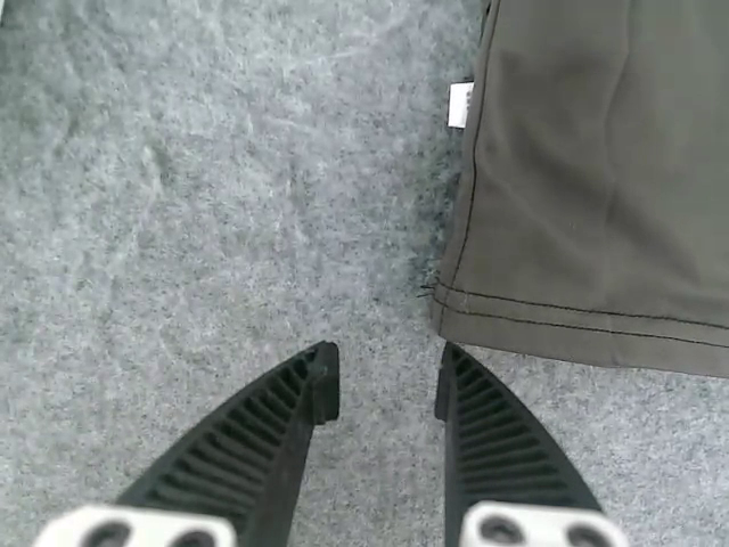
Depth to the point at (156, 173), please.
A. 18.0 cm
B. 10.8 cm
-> A
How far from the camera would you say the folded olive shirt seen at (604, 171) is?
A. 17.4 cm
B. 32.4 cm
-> A
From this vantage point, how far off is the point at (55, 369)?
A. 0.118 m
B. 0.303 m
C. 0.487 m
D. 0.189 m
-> D
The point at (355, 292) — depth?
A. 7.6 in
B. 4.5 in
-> A
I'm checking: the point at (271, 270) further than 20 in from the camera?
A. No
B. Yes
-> A
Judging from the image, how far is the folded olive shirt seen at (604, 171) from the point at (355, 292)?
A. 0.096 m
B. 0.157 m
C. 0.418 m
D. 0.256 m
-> A
